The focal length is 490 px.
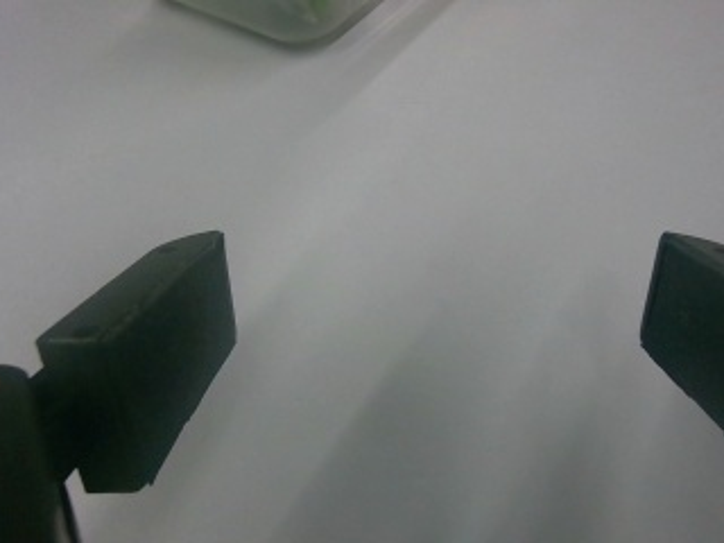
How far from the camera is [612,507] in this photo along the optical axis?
103mm

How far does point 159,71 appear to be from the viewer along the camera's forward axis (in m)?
0.237

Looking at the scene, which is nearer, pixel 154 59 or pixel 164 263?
pixel 164 263

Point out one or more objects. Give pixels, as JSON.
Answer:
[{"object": "tray", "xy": [277, 19]}]

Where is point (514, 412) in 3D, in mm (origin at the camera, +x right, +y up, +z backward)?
(38, -35, -119)

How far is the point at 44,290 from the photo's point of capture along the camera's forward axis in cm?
17.5

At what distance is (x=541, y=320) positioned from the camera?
131mm

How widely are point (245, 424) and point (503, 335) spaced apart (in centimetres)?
7.3

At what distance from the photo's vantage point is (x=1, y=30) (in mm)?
290

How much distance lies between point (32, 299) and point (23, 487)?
0.459 ft

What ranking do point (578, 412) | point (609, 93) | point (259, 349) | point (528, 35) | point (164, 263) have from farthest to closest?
point (528, 35) > point (609, 93) > point (259, 349) > point (578, 412) > point (164, 263)

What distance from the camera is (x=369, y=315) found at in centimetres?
14.3

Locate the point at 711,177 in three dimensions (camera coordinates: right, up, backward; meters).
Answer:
(0.110, 0.030, -0.144)

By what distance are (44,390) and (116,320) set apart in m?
0.012

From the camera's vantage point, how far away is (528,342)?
0.128m

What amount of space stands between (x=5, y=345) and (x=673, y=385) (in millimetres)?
196

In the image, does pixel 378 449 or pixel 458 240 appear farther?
pixel 458 240

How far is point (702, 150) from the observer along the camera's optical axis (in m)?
0.150
